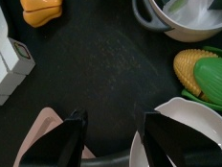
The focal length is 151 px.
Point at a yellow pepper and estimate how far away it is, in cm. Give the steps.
Pixel: (40, 2)
Endpoints: (20, 2), (61, 2)
Apparent size = 61 - 20 = 41 px
Physical size: about 6.2 cm
Depth = focal length * physical size / apparent size = 151 * 6.2 / 41 = 22.8 cm
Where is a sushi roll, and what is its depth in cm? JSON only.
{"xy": [20, 55], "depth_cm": 24.5}
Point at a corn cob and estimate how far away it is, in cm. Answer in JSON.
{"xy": [199, 67], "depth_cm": 15.2}
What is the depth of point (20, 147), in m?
0.252
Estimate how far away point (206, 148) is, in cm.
7.5
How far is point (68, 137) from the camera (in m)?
0.093
